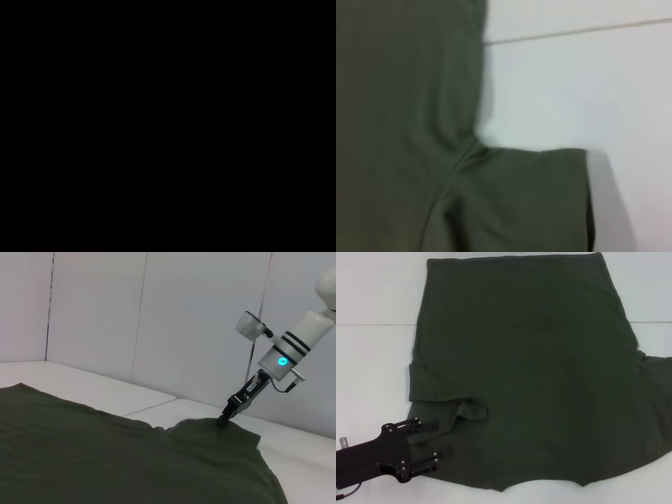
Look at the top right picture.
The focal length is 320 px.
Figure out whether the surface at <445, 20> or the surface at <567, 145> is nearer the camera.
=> surface at <567, 145>
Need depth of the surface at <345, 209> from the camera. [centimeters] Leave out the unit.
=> 26.4
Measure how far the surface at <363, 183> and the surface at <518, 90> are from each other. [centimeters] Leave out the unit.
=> 15.6
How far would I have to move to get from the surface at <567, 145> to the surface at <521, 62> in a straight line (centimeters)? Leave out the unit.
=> 9.6
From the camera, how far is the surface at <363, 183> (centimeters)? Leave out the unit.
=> 27.2
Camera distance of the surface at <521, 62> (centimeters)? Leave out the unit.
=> 30.4
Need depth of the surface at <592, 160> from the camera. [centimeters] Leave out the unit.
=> 25.2
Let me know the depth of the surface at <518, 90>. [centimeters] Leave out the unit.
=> 28.8
